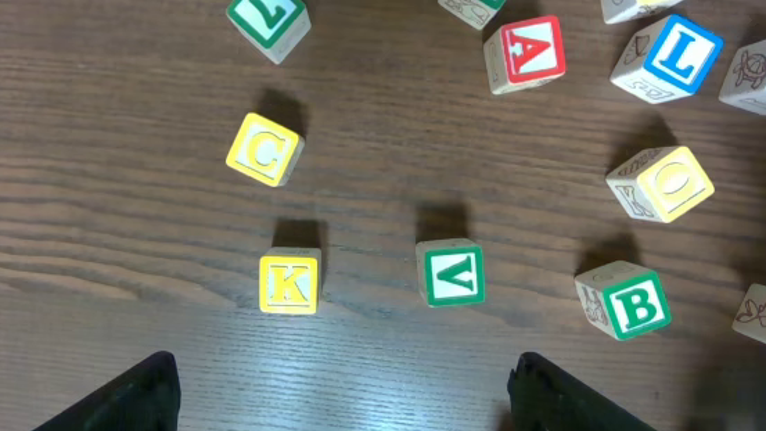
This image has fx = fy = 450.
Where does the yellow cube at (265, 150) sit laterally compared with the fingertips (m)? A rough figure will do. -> Left by 0.04 m
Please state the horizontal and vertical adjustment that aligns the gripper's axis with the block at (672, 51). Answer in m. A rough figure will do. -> Right by 0.16 m / up by 0.05 m
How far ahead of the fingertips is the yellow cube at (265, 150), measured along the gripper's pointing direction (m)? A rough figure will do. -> 0.15 m
